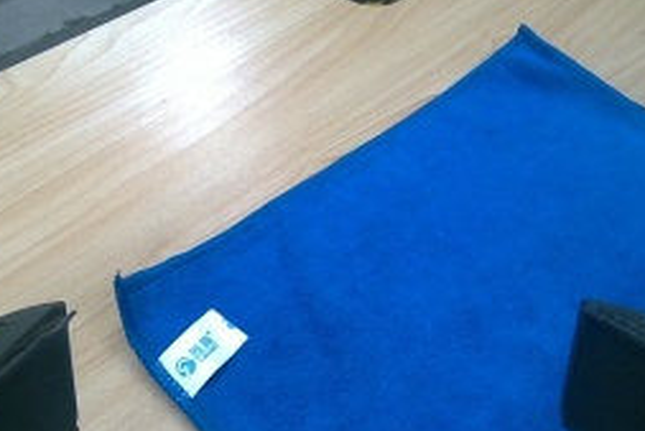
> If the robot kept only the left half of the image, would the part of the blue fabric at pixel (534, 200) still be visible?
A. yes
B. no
B.
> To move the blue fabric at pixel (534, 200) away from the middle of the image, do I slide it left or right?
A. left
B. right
B.
